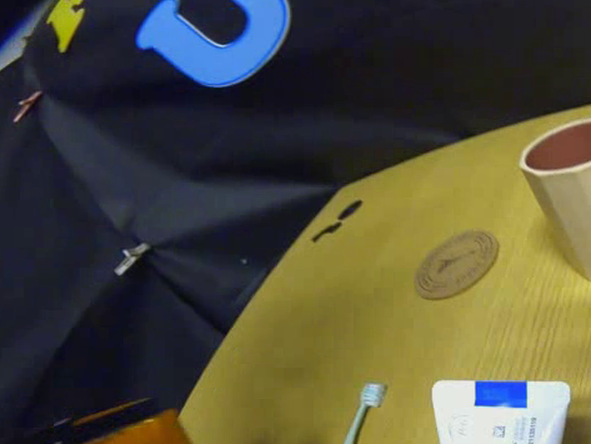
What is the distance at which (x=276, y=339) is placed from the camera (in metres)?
0.51

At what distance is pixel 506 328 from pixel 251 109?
0.67m

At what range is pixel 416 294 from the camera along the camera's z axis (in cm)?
35.1

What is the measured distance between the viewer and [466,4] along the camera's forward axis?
436mm

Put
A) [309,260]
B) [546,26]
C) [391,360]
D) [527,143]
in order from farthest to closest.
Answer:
[309,260] > [527,143] > [546,26] > [391,360]

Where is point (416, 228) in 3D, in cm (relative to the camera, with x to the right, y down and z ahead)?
(14.7, 0.8, 47.4)

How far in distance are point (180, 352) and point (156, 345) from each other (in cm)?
6.9

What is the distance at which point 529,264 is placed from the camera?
0.878 ft

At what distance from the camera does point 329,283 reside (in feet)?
1.73

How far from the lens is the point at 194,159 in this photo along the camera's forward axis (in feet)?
3.09

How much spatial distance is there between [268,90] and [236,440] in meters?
0.62

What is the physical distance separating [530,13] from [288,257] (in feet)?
2.02

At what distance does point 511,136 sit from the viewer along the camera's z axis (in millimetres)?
531

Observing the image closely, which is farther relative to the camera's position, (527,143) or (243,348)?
(243,348)

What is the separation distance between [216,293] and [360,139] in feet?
1.92

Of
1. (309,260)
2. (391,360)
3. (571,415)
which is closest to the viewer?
(571,415)

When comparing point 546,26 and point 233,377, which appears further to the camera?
point 233,377

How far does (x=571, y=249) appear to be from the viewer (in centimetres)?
20.8

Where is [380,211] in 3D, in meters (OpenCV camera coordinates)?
(0.132, -0.017, 0.618)

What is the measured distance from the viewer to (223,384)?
545 mm

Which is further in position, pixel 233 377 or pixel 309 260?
pixel 309 260

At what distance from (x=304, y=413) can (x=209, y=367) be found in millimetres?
371

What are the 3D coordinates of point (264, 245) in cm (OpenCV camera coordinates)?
(-8.0, 6.3, 102.3)
